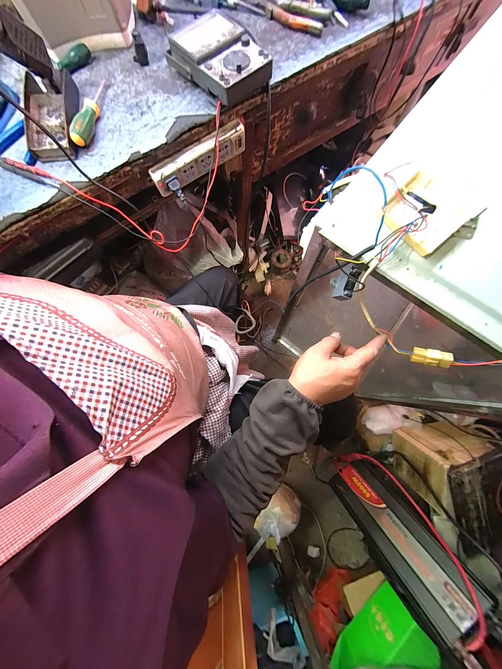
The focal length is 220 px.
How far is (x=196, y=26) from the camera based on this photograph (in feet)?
1.290

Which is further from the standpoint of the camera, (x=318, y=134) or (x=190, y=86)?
(x=318, y=134)

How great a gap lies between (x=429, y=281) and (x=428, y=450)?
769 mm

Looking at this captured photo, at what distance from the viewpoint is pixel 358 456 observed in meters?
0.901

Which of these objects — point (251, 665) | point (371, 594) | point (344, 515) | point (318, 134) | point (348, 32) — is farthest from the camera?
point (344, 515)

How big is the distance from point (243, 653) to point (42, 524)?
326 millimetres

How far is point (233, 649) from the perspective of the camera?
10.36 inches

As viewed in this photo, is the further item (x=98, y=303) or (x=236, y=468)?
(x=236, y=468)

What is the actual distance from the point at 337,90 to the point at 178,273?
77.5 centimetres

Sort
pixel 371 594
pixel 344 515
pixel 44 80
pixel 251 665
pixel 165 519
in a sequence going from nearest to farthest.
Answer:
pixel 165 519 < pixel 251 665 < pixel 44 80 < pixel 371 594 < pixel 344 515

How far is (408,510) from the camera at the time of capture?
2.380ft

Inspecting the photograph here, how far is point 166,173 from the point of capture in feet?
1.422

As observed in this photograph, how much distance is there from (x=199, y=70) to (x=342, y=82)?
0.417 meters

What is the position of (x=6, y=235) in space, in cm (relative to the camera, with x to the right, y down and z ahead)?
(-42.2, -17.1, 37.5)

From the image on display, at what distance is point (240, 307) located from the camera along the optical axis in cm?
78.1

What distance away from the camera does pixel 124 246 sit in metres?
1.037

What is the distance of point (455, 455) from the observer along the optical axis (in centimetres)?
73.6

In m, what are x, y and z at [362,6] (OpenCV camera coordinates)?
(0.233, -0.685, 0.453)

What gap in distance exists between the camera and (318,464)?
99.9 centimetres

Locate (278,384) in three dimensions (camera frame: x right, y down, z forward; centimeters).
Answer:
(4.1, 7.4, 32.3)

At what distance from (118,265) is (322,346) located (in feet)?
3.560

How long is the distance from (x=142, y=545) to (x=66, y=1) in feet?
2.612
